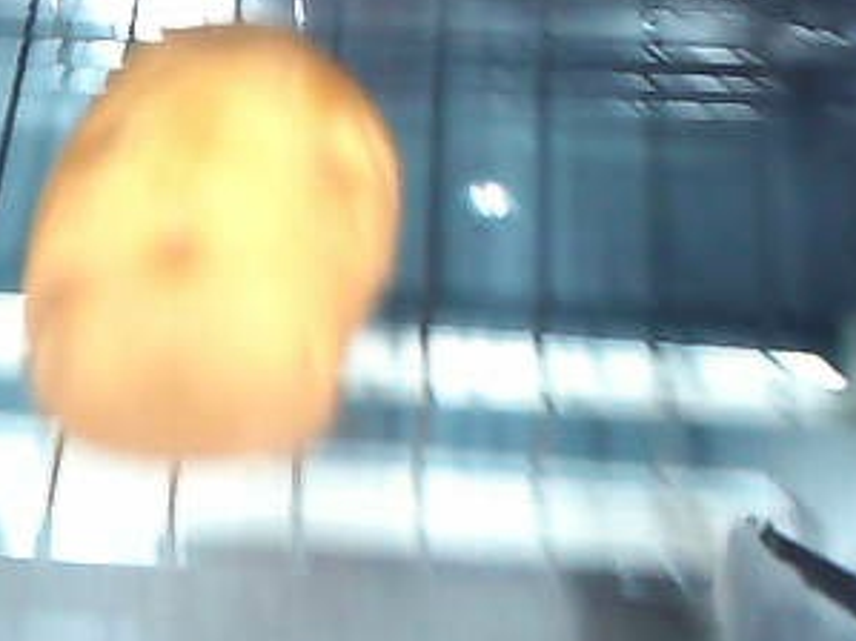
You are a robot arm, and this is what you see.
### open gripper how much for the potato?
0.063 m

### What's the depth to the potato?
0.205 m

